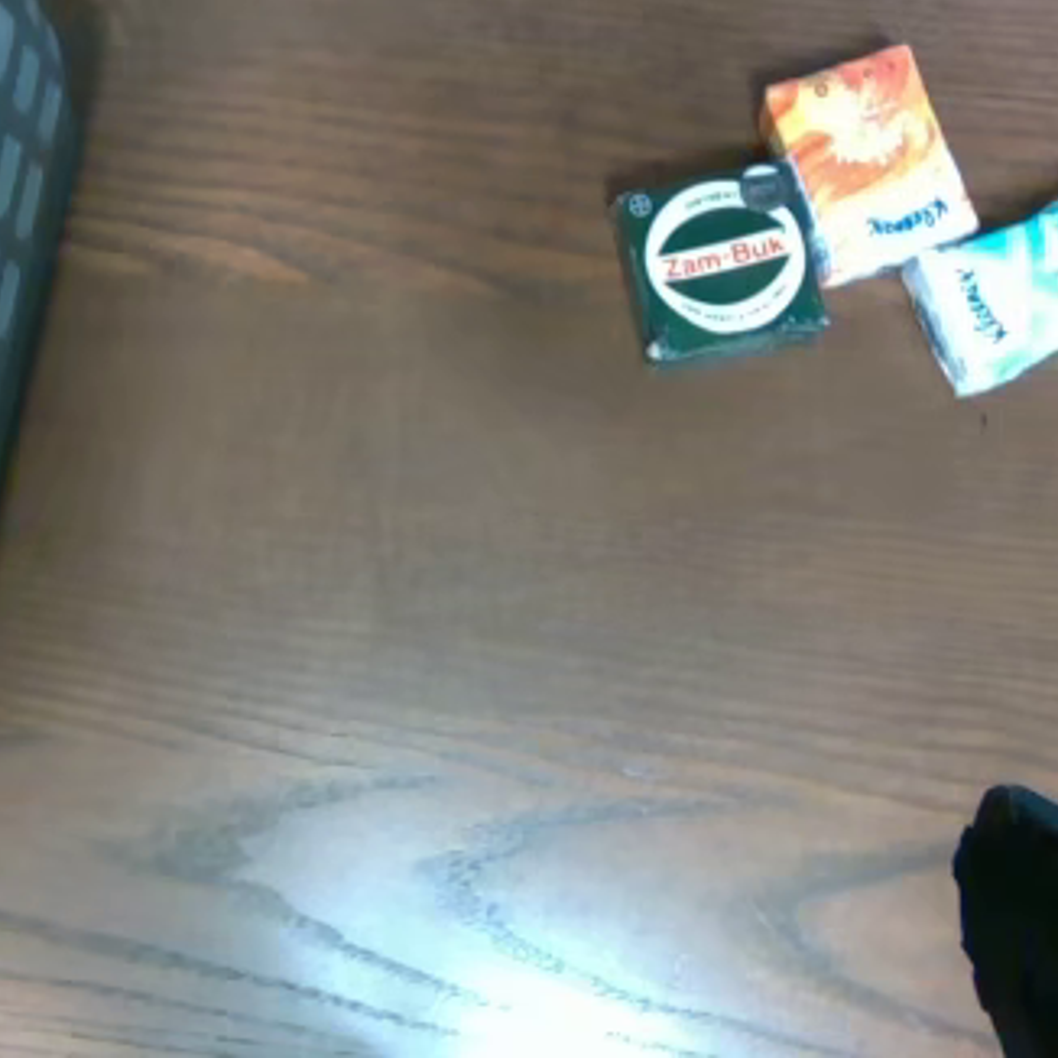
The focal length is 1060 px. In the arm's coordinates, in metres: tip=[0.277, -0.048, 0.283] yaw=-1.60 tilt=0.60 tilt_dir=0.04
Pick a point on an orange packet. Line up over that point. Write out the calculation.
Orange packet: at (848, 118)
Where the gripper would land: (476, 687)
Gap right in the picture ≈ 0.130 m
Gap up in the picture ≈ 0.202 m
Picture right, in the arm's axes = (cos(yaw), sin(yaw)) = (cos(-1.60), sin(-1.60)) = (-0.029, -1.000)
Picture up, in the arm's axes = (-sin(yaw), cos(yaw)) = (1.000, -0.029)
Move = gap right × picture right + gap up × picture up = 0.130 × (-0.029, -1.000) + 0.202 × (1.000, -0.029) = (0.198, -0.136) m
Goal = tip + move = (0.277, -0.048) + (0.198, -0.136) = (0.475, -0.184) m
Distance to move = √(0.198² + (-0.136)²) = 0.240 m
Lined up already (within 0.02 m)? 0.240 ≥ 0.02, so no
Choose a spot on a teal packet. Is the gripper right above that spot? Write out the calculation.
Teal packet: at (1043, 283)
Where the gripper would land: (476, 687)
Gap right in the picture ≈ 0.191 m
Gap up in the picture ≈ 0.139 m
Picture right, in the arm's axes = (cos(yaw), sin(yaw)) = (cos(-1.60), sin(-1.60)) = (-0.029, -1.000)
Picture up, in the arm's axes = (-sin(yaw), cos(yaw)) = (1.000, -0.029)
Move = gap right × picture right + gap up × picture up = 0.191 × (-0.029, -1.000) + 0.139 × (1.000, -0.029) = (0.133, -0.195) m
Goal = tip + move = (0.277, -0.048) + (0.133, -0.195) = (0.410, -0.243) m
Distance to move = √(0.133² + (-0.195)²) = 0.236 m
Lined up (within 0.02 m)? 0.236 ≥ 0.02, so no
